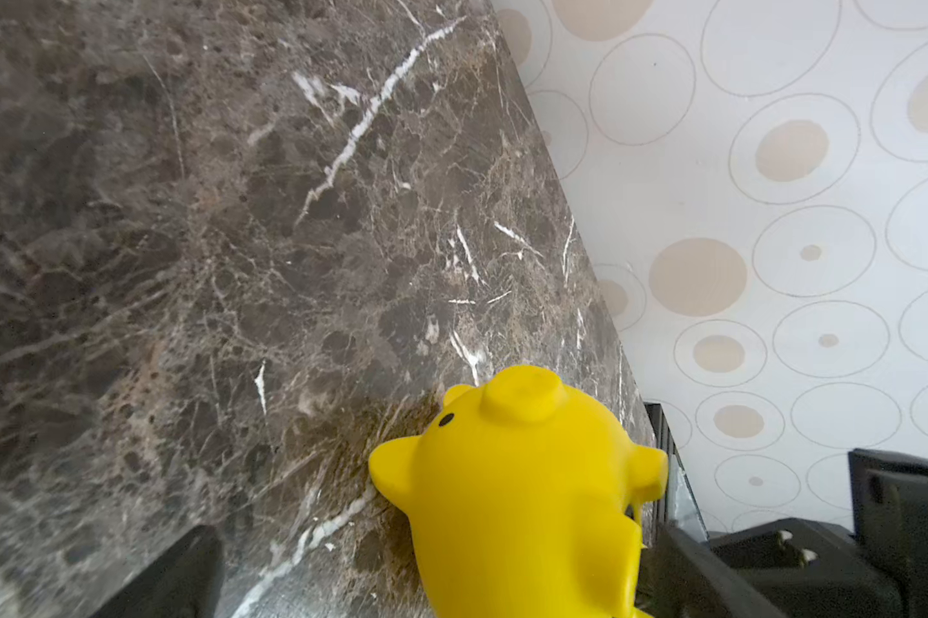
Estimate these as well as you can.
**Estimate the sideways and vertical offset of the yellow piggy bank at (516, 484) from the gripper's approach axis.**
Right 2.8 cm, down 3.3 cm

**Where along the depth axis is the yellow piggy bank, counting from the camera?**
Around 15.1 cm

